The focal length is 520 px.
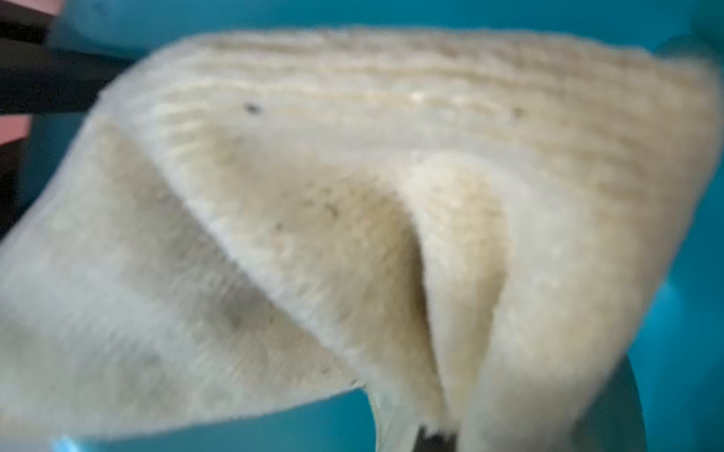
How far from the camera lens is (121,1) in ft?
0.392

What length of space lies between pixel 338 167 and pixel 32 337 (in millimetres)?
69

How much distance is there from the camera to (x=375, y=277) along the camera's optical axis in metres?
0.077

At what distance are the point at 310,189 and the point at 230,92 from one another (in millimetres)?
15

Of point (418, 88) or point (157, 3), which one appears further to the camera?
point (157, 3)

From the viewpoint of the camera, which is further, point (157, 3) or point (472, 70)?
point (157, 3)

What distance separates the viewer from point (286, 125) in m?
0.066

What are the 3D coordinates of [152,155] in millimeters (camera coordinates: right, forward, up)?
(-27, 76, 9)

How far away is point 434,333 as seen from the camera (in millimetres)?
78

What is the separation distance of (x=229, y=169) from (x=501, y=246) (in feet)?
0.118

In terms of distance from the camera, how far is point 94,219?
94 millimetres

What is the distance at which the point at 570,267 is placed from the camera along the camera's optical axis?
6.0 cm

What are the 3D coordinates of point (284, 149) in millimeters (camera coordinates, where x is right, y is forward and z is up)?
(-9, 69, 9)

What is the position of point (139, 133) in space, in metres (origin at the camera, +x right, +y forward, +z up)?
(-0.028, 0.075, 0.012)

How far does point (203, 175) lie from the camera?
0.236 feet

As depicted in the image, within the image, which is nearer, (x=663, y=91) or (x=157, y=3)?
(x=663, y=91)

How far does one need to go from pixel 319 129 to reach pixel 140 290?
0.052 meters

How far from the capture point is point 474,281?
70 mm

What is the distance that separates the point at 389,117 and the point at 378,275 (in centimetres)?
2.5

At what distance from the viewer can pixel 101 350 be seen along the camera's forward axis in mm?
108
